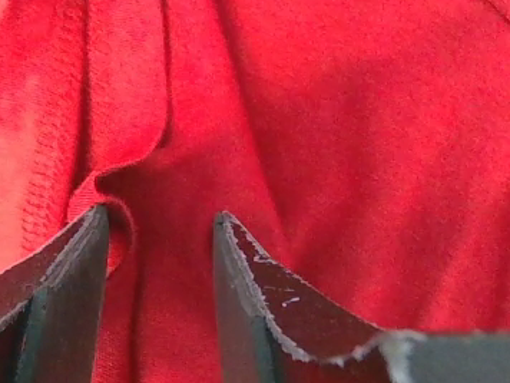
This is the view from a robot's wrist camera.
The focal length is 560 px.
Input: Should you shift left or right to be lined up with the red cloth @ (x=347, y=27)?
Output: Right.
